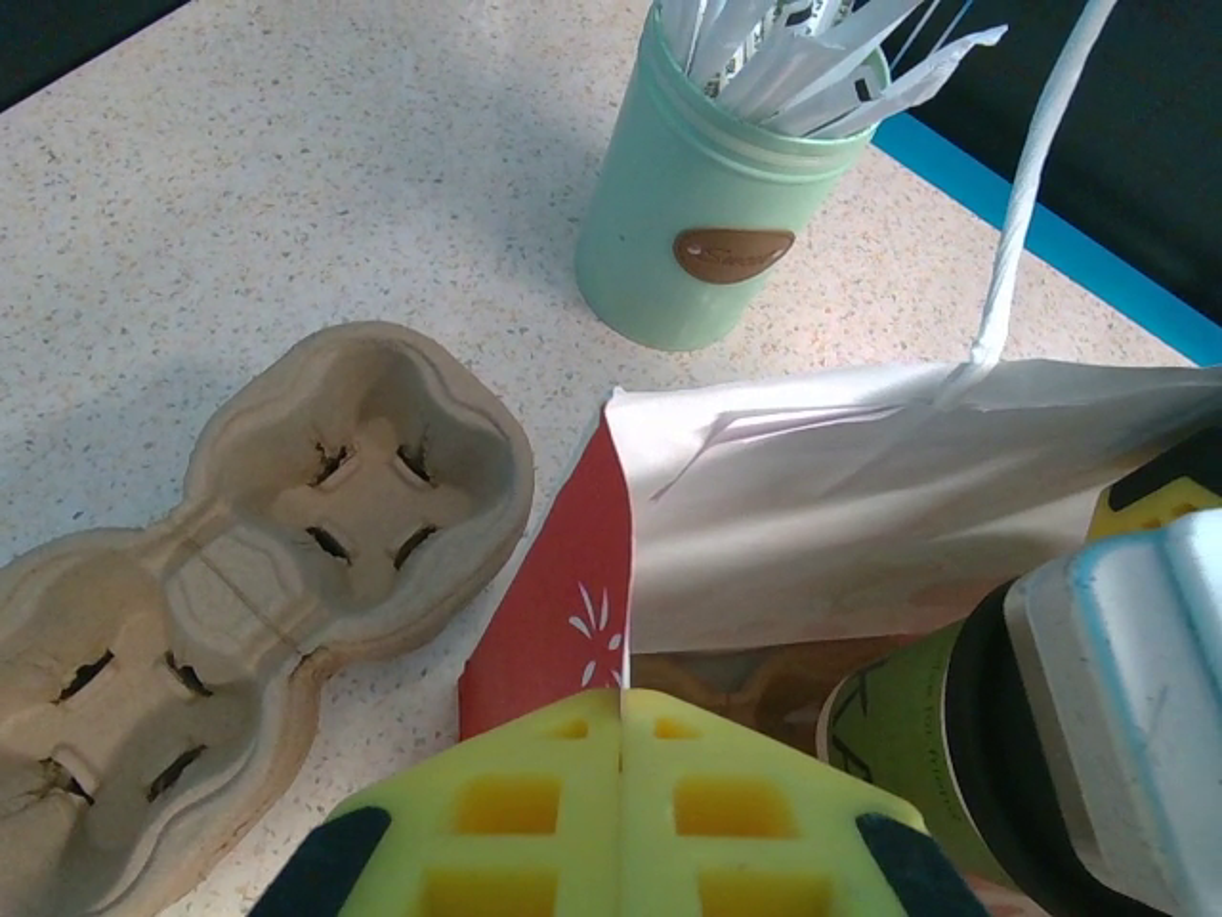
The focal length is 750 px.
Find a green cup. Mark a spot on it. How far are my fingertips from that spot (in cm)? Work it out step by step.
Where the fingertips would meet: at (620, 730), depth ≈ 9.3 cm
Green cup: at (707, 195), depth ≈ 31.3 cm
Ahead = object depth - fingertip depth = 31.3 - 9.3 = 22.0 cm
Right of the fingertips ≈ 3.9 cm
Down from the fingertips ≈ -14.5 cm
Total distance = sqrt(ahead^2 + right^2 + down^2) = sqrt(22.0^2 + 3.9^2 + (-14.5)^2) = 26.6 cm
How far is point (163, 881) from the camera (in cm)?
20.5
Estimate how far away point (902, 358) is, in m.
0.461
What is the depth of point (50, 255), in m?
0.354
